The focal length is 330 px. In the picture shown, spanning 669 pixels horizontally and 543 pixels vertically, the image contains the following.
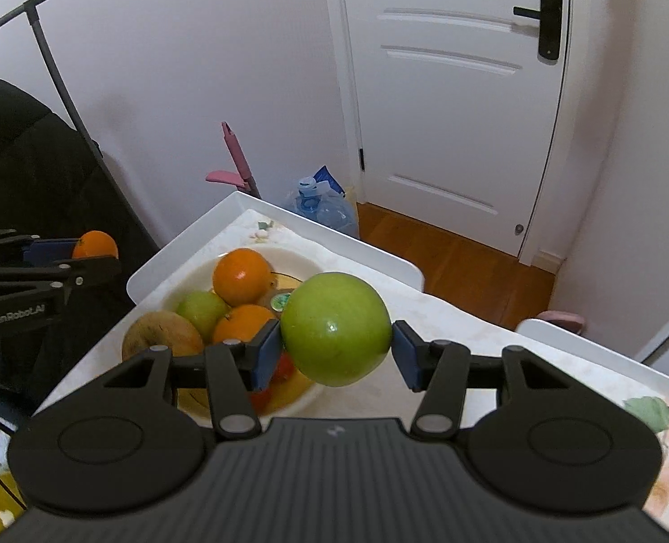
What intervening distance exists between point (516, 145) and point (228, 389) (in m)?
1.148

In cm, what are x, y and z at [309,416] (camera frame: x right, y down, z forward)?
(-2.1, 12.3, 26.4)

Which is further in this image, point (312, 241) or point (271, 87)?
point (271, 87)

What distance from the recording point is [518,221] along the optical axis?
1131mm

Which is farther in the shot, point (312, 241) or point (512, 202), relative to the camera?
point (512, 202)

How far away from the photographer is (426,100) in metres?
1.024

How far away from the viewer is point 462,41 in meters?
0.788

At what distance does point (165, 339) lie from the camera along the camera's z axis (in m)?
0.225

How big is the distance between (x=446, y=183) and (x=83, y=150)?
3.947ft

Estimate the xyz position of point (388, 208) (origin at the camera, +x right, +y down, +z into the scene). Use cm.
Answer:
(25.5, -29.6, 154.6)

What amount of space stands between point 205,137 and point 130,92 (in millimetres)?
270

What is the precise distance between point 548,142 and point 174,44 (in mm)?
1115

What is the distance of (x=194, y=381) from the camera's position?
0.294 ft

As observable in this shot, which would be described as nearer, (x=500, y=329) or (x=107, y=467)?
(x=107, y=467)

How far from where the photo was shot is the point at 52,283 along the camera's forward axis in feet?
0.410

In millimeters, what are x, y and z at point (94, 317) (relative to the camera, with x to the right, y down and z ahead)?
(-482, 100, 542)

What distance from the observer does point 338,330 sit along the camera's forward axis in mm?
121

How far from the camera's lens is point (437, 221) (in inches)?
55.32

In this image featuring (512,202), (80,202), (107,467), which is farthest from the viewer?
(512,202)

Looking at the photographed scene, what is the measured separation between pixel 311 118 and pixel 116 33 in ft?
2.558

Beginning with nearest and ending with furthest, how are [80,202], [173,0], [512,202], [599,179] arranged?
[80,202]
[173,0]
[599,179]
[512,202]

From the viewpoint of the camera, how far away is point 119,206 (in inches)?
23.56

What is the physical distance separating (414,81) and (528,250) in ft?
2.587
